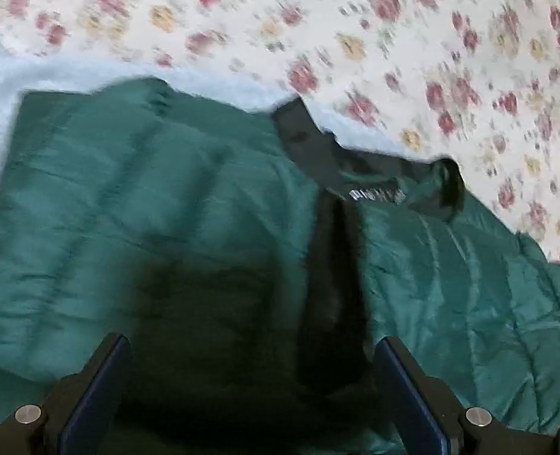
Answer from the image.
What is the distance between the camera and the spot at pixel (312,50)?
31.7 cm

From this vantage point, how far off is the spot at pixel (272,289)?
18.8 cm

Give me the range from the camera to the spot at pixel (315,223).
22.0 cm

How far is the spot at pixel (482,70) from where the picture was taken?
33.3 cm

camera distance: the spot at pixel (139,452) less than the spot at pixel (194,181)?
yep

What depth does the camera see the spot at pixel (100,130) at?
19.8 cm

